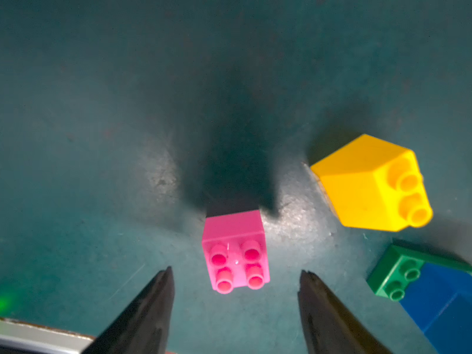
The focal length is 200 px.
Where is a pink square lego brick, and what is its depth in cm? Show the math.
Position in the image: (233, 242)
Edges: (205, 257), (266, 248)
Span in the image = √((266 - 205)² + (257 - 248)²) = 62 px
Actual span ≈ 3.0 cm
Distance from the camera = focal length × actual span / span in the image = 200 × 3.0 / 62 = 9.7 cm
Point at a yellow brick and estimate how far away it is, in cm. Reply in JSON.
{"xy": [370, 177], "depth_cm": 7.9}
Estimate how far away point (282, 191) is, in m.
0.11
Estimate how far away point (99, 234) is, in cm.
11.5
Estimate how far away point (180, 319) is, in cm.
14.0
